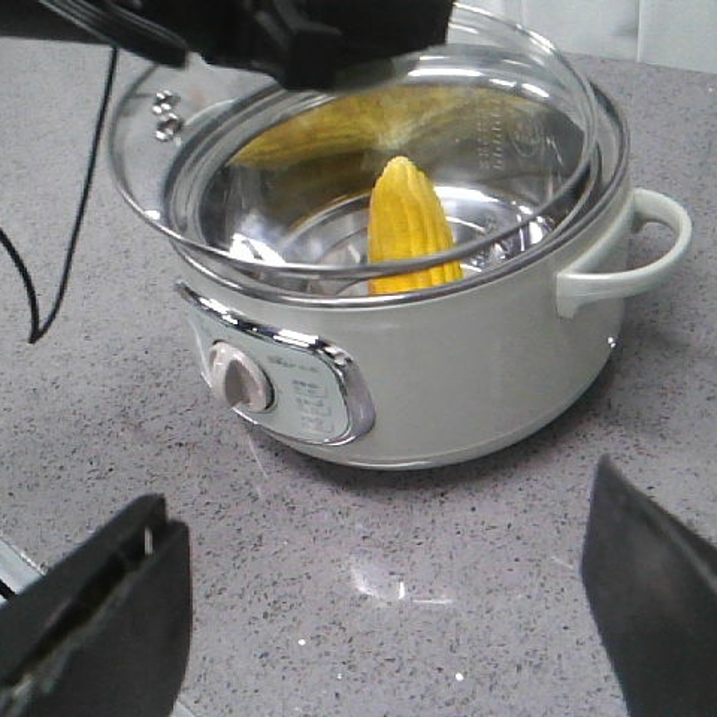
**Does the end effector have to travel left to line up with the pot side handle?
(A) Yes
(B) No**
(B)

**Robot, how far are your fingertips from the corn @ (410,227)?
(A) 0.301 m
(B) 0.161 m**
(A)

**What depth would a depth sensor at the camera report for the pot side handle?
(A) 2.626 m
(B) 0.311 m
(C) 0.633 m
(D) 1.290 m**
(B)

